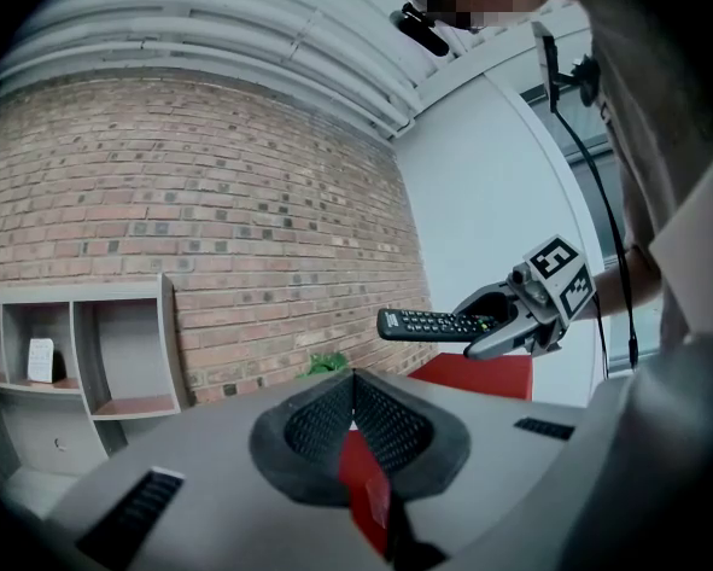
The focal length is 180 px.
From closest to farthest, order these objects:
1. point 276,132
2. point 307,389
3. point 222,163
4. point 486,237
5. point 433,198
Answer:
point 307,389
point 222,163
point 276,132
point 486,237
point 433,198

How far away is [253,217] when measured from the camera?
23.80 inches

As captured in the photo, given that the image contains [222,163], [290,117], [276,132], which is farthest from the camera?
[290,117]

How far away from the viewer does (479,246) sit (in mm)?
1082

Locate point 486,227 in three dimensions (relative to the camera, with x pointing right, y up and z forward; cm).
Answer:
(86.5, 37.5, 103.2)

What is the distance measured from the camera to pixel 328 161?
0.91 meters

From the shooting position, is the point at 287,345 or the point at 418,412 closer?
the point at 418,412

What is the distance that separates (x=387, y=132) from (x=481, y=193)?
3.586ft

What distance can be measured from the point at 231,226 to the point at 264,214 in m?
0.14

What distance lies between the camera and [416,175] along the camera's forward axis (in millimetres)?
1379

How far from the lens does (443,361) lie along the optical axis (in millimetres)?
1084

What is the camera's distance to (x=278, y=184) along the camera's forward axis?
68.7 cm

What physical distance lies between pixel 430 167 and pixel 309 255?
4.237 feet

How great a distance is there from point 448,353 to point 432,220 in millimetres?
1008

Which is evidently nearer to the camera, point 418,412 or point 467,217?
point 418,412

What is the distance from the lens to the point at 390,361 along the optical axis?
953 mm

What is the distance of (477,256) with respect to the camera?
1.10 m

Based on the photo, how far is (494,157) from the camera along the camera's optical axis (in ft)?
3.01

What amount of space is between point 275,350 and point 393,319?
0.53 m

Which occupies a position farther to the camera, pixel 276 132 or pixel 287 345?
pixel 276 132

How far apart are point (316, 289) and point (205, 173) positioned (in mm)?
644

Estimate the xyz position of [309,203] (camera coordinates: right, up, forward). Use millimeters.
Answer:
(-217, 383, 782)

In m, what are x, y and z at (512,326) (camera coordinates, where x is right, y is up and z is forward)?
(0.194, -0.052, 0.187)
